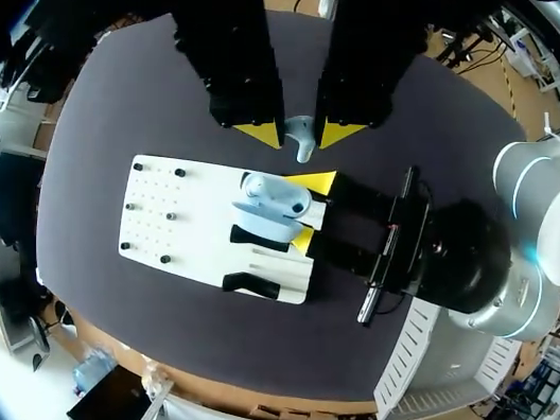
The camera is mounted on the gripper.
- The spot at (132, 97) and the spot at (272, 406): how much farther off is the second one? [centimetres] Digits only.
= 67.9
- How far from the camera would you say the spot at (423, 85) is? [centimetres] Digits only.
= 28.7
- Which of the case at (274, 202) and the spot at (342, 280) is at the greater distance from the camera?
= spot at (342, 280)
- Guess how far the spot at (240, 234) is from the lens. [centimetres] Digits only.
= 24.8
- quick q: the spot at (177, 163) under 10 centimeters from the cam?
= Nope
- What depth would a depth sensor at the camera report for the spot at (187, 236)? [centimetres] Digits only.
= 28.4
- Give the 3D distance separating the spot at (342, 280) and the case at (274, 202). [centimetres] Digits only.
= 18.7
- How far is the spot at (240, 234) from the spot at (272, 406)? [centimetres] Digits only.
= 138.4
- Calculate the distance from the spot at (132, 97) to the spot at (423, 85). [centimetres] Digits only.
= 51.3
